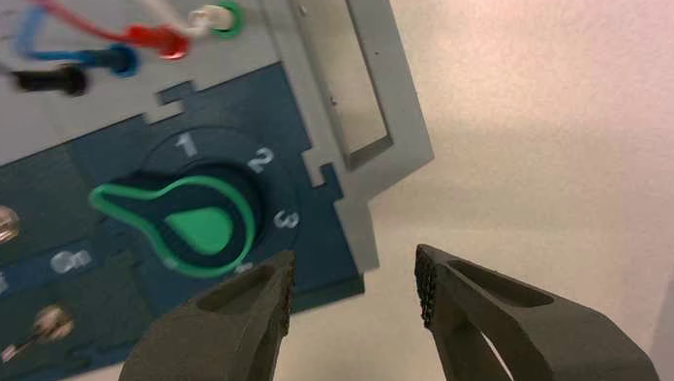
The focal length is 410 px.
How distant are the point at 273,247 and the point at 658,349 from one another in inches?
11.69

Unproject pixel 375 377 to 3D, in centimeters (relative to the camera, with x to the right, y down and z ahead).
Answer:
(2.8, 13.9, 30.7)

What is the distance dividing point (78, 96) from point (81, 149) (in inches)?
0.89

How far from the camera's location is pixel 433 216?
0.892 feet

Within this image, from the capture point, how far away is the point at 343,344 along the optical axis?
299 millimetres

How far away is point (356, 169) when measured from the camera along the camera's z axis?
0.575 ft

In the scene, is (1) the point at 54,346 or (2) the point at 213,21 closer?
(2) the point at 213,21

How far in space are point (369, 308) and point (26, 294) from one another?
0.200 metres

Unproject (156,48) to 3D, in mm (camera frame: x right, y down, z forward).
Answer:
(-71, -56, 160)

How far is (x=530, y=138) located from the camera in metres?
0.257

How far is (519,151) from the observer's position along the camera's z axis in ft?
0.849

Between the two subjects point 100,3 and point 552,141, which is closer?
point 100,3

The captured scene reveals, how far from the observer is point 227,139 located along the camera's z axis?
17.2 centimetres

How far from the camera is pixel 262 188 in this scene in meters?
0.178

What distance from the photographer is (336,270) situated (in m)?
0.188

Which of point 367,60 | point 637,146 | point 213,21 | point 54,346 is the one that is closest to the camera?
point 213,21

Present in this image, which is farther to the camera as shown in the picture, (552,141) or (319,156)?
(552,141)

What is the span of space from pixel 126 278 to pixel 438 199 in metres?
0.185

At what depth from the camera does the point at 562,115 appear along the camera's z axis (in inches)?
9.93

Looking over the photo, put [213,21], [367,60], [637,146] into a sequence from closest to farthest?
[213,21] → [367,60] → [637,146]

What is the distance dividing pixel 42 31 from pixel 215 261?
11.6 centimetres

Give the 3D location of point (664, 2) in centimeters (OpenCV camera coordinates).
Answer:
(18.7, -10.7, 23.3)

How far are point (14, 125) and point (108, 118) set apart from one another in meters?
0.042
